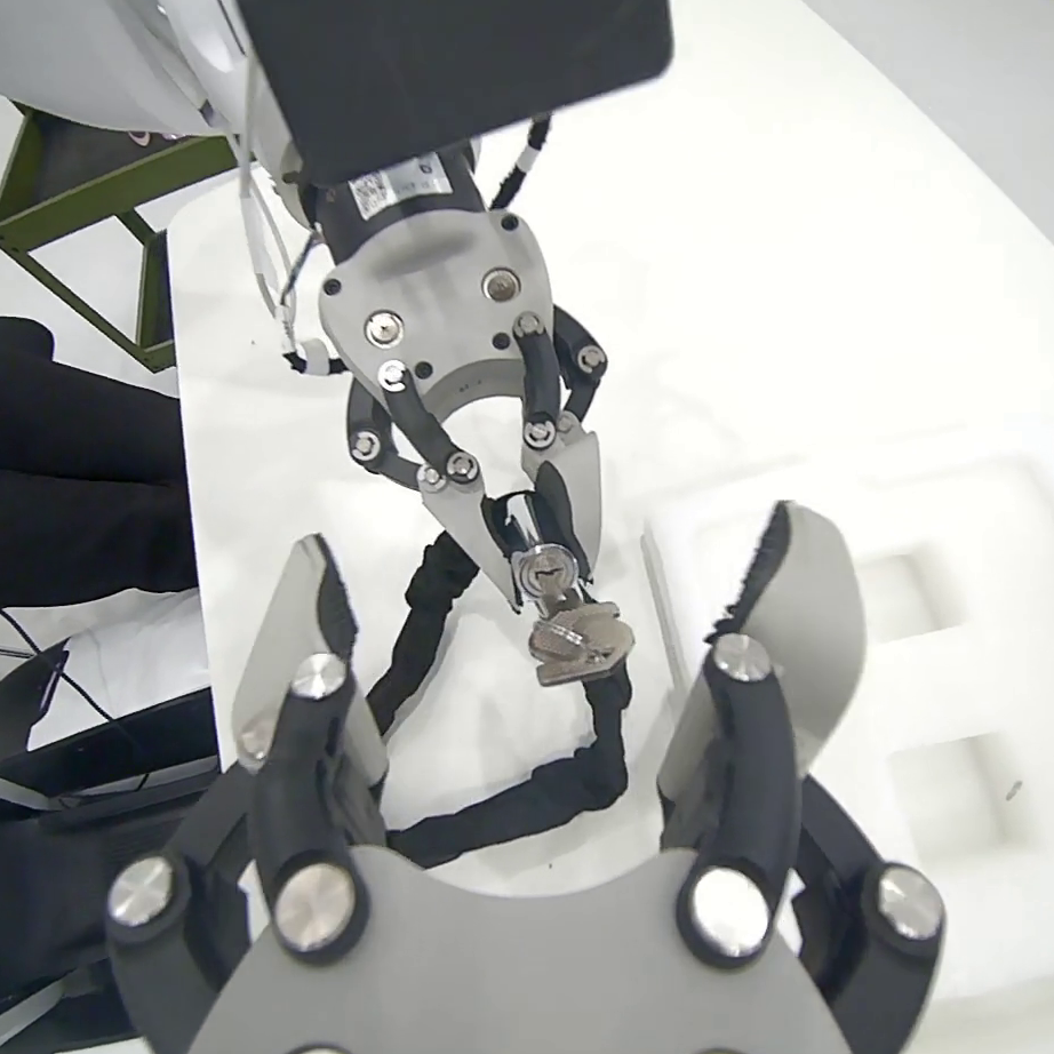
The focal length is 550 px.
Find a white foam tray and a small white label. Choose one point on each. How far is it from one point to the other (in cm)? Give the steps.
White foam tray: pixel (1014, 749), depth ≈ 22.8 cm
Small white label: pixel (424, 175), depth ≈ 17.0 cm
Gap in the image plane ≈ 32.3 cm
Depth gap = 22.8 − 17.0 = 5.8 cm
Distance = √(gap in the image plane² + depth gap²) = √(32.3² + 5.8²) = 32.8 cm
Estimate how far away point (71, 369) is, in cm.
64.4
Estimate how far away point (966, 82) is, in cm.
124.3
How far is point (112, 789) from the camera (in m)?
0.67
